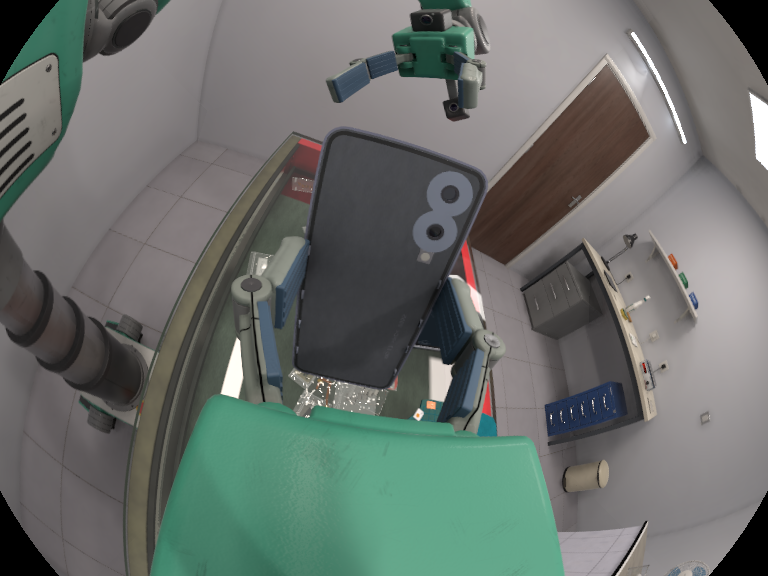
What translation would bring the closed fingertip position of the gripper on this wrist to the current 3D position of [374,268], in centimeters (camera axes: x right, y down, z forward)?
(0.0, -0.9, 0.5)

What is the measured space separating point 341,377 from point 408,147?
0.513 feet

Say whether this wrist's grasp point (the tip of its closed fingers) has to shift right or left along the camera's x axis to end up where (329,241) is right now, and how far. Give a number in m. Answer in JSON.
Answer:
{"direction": "left", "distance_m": 0.022}

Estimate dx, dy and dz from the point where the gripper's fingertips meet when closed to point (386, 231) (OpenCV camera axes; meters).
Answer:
(0.006, -0.025, -0.007)

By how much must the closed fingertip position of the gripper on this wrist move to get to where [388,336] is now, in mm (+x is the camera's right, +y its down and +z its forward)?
(7, 31, 31)

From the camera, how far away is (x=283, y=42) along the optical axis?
3.246ft

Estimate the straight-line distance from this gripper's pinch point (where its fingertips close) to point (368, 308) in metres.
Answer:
0.02

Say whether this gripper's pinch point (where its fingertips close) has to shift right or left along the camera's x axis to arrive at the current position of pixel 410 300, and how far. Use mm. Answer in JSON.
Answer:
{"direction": "right", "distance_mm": 19}

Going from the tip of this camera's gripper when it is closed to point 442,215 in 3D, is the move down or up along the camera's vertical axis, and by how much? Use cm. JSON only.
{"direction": "up", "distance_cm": 3.2}

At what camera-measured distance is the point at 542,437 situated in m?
1.56

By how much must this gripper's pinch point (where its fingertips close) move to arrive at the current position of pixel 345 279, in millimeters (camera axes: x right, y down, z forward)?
(-16, -3, 9)

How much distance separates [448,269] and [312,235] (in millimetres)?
70

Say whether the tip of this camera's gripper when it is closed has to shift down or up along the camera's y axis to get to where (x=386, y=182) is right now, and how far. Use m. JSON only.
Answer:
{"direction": "up", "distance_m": 0.045}

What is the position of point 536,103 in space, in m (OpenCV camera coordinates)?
(0.994, -1.203, 1.202)

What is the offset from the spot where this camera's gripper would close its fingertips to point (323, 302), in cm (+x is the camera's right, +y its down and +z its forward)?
(-2.9, 0.9, 1.8)

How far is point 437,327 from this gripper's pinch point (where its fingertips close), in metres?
0.04

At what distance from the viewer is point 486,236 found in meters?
2.23

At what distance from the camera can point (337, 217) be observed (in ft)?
0.38

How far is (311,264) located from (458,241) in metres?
0.07

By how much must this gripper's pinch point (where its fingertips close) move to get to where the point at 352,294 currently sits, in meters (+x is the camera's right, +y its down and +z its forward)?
(-0.012, 0.005, 0.014)
